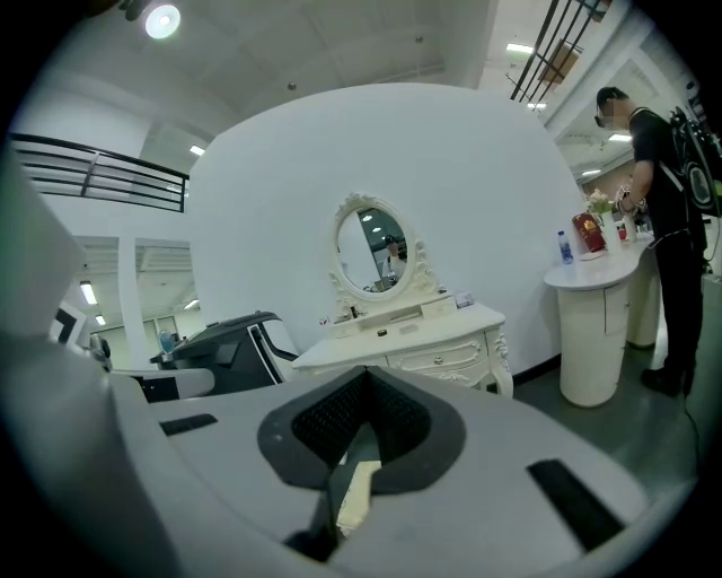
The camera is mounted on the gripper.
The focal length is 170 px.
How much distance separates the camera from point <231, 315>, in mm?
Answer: ~1411 mm
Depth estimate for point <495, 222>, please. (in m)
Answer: ~0.872 m
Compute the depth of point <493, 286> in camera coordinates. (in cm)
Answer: ~89.0 cm
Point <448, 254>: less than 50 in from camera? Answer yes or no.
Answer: yes
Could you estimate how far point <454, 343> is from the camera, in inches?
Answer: ~23.2 in
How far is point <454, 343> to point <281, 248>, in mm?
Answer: ~1278 mm
